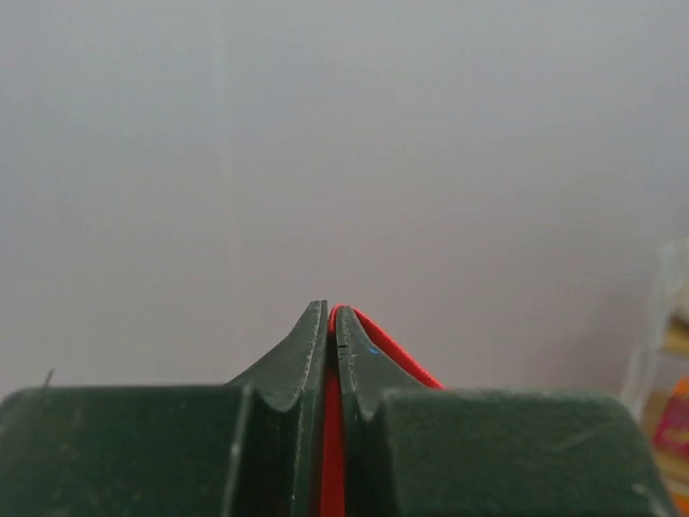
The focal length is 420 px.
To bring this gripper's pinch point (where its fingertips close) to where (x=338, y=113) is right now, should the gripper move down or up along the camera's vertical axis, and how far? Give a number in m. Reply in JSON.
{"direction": "up", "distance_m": 0.198}

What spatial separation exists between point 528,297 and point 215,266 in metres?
0.466

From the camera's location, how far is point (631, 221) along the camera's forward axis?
0.650 meters

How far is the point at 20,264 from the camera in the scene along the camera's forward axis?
47.9cm

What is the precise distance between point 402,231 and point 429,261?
6.2 centimetres

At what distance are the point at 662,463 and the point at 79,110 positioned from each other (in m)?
0.546

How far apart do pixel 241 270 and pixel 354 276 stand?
0.150 metres

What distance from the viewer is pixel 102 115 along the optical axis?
0.456 meters

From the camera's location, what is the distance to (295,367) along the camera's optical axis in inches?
3.50

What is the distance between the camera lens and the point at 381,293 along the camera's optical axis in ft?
1.945

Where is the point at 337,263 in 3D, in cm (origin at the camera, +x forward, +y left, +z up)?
(56.6, -0.2, -0.1)

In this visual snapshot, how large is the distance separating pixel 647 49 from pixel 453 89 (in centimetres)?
29.1

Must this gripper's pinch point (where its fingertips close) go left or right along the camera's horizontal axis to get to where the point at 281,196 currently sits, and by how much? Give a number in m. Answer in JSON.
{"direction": "left", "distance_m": 0.066}

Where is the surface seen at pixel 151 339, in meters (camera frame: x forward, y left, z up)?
(0.539, 0.237, -0.099)

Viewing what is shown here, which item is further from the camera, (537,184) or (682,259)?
(537,184)

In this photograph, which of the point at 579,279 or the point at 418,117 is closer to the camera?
the point at 418,117

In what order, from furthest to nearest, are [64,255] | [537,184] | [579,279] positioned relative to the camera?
[579,279]
[537,184]
[64,255]

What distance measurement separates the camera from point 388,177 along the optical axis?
54.6 centimetres

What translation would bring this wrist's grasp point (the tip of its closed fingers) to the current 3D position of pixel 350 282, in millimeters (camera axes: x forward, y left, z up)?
(428, -21, -10)

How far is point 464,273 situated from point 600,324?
28.4 cm

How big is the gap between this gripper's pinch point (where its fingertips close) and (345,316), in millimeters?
23

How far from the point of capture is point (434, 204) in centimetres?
57.1

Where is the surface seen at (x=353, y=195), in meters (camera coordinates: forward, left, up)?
(0.543, -0.023, 0.086)

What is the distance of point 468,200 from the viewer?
0.580 metres

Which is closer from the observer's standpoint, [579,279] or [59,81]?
[59,81]

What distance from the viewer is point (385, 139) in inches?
20.92

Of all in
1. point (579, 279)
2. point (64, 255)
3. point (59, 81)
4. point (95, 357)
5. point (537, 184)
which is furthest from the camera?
point (579, 279)
